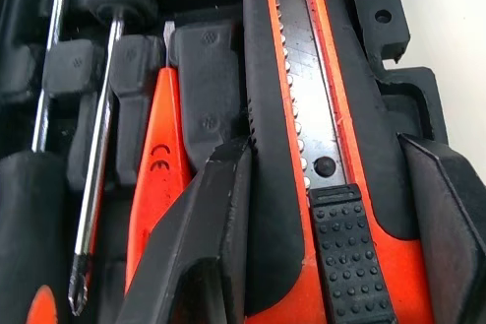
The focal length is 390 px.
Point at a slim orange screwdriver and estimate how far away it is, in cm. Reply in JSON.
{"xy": [163, 178], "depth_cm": 10.7}
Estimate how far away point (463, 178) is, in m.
0.077
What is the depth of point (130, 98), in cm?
12.1
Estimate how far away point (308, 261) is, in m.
0.088
